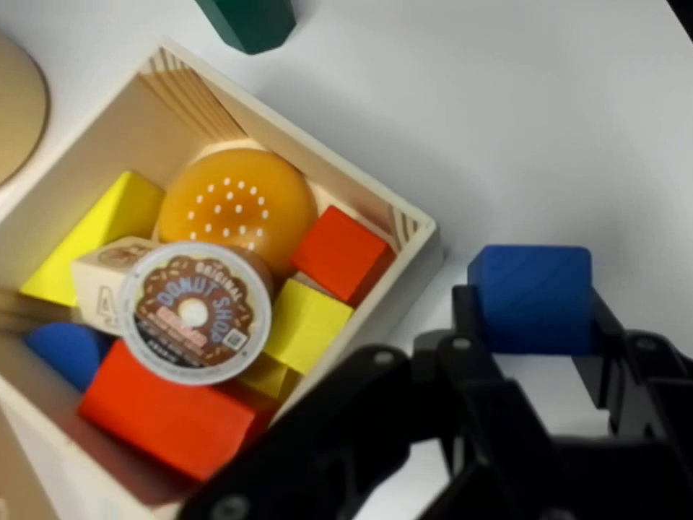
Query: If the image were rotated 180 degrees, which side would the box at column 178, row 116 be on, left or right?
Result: Right.
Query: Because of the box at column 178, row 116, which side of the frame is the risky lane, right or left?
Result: Left.
